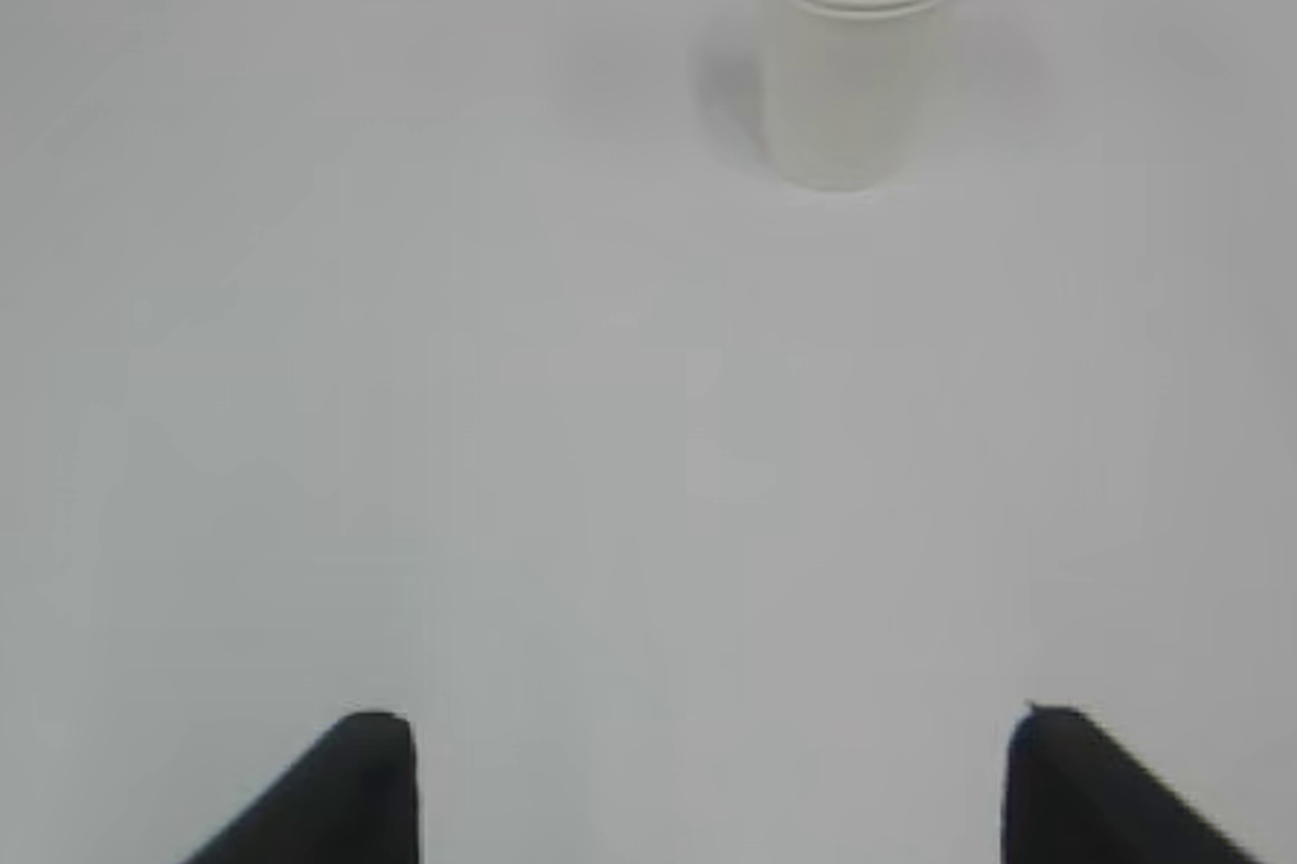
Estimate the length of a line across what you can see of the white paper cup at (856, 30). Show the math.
Physical size ~ 5.5 cm
Opposite edges: (763, 30), (937, 30)
Size in pixels = 937 - 763 = 174 px
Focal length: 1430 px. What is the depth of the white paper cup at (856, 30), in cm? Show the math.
Distance = focal length * physical size / size in pixels = 1430 * 5.5 / 174 = 45.2 cm
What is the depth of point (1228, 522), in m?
0.412
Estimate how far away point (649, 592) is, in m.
0.394
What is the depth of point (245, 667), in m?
0.377
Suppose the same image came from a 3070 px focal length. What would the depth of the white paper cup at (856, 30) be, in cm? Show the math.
Distance = focal length * physical size / size in pixels = 3070 * 5.5 / 174 = 97.0 cm
